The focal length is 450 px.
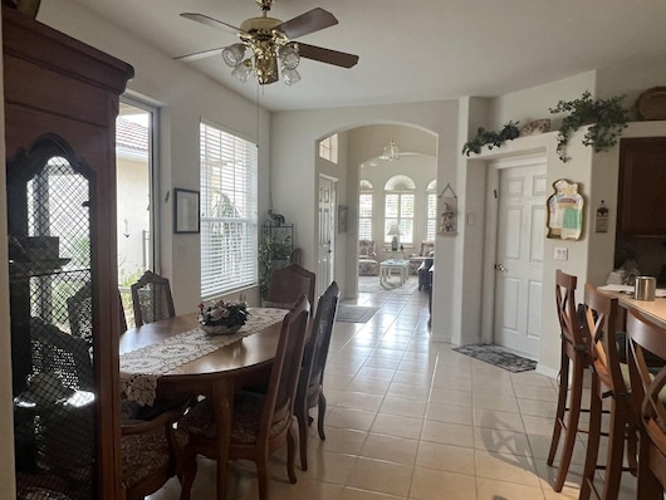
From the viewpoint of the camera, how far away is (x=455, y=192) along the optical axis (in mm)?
5495

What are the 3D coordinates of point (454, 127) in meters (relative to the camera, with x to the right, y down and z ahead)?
(1.44, -1.45, 5.44)

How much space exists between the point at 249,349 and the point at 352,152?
6889 mm

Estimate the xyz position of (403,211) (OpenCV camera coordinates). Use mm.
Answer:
(2115, -1145, 13628)

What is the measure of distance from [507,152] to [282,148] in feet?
9.33

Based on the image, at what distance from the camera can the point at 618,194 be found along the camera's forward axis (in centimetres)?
414

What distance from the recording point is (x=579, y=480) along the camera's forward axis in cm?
265

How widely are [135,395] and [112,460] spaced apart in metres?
0.84

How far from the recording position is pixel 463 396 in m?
3.91

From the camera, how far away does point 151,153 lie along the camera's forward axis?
3.99 metres

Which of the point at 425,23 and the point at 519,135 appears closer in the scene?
the point at 425,23

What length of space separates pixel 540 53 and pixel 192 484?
13.6 feet

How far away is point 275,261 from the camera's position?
19.4 feet

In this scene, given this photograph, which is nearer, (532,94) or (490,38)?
(490,38)

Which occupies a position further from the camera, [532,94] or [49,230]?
[532,94]

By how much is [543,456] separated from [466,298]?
2666 mm

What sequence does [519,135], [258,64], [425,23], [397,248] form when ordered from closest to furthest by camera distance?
[258,64] < [425,23] < [519,135] < [397,248]

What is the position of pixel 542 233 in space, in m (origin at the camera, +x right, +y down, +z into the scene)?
(2.20, -0.18, 4.85)

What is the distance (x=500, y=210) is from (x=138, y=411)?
4.50 metres

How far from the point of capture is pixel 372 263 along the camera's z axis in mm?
12617

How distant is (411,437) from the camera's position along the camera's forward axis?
3.13 metres

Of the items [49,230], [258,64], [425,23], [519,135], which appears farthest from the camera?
[519,135]

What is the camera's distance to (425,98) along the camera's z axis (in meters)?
5.42
